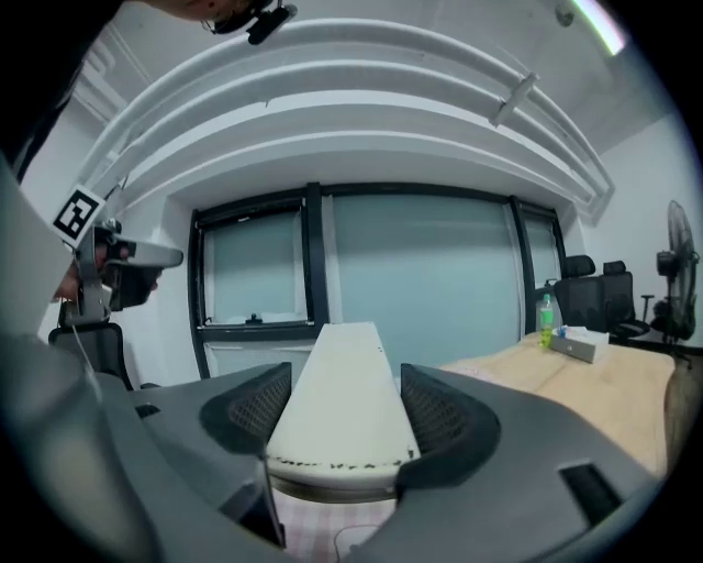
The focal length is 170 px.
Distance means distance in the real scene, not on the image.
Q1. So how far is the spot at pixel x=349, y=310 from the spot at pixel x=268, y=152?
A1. That's roughly 998 mm.

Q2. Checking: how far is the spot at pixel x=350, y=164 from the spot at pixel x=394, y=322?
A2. It's about 960 mm.

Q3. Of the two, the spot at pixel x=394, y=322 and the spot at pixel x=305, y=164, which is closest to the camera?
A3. The spot at pixel x=305, y=164 is closest.

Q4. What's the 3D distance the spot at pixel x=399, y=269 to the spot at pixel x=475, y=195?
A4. It comes to 902 mm.

